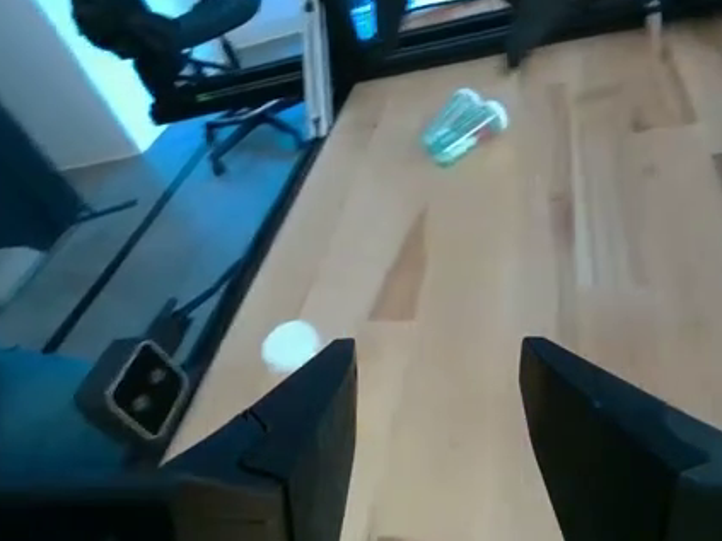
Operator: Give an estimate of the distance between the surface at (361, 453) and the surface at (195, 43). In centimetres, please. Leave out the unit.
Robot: 227.5
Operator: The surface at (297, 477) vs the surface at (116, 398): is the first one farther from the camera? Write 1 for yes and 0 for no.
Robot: 0
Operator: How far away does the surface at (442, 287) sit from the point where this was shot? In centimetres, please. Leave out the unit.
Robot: 34.2
